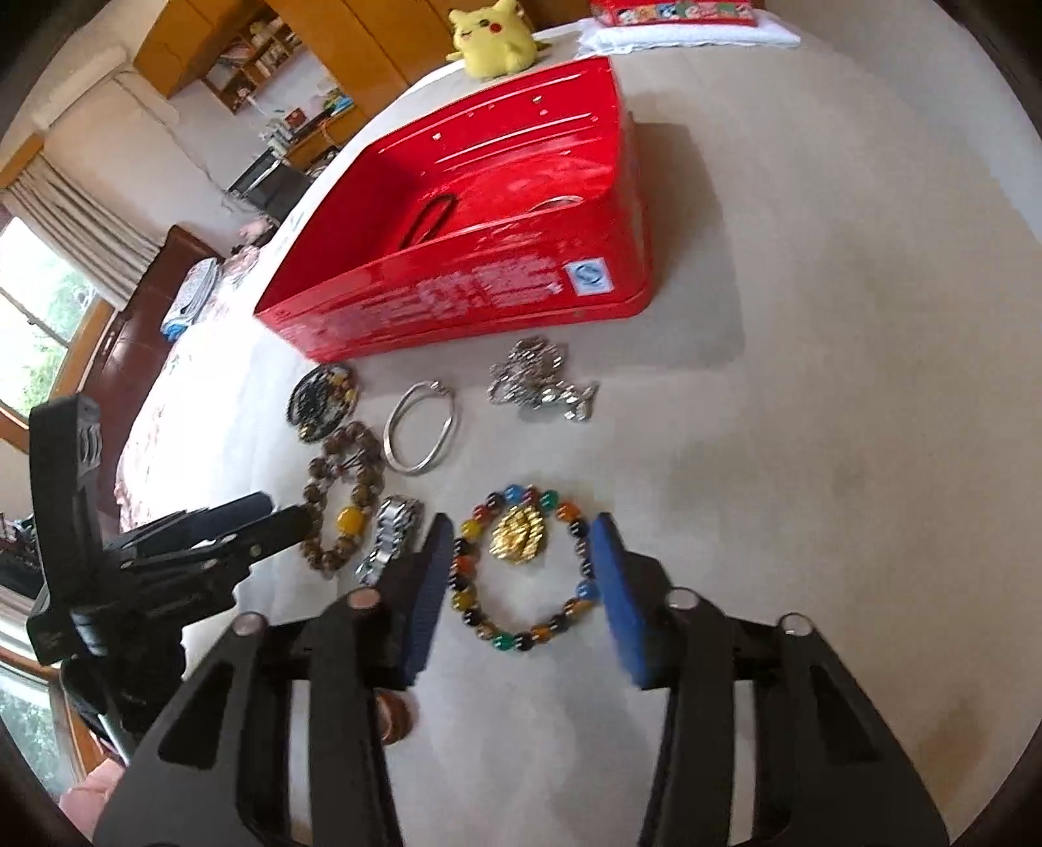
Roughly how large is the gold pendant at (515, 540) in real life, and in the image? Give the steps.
True size ≈ 2.4 cm
Endpoints: (509, 562), (527, 505)
Apparent size = √((527 - 509)² + (562 - 505)²) = 60 px
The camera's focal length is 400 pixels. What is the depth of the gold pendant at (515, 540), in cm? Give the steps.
Distance from the camera = focal length × true size / apparent size = 400 × 2.4 / 60 = 16.0 cm
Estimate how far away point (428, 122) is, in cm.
28.1
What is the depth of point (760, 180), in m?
0.180
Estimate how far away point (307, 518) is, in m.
0.181
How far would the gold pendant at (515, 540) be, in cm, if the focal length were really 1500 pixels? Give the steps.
Distance from the camera = focal length × true size / apparent size = 1500 × 2.4 / 60 = 60.0 cm
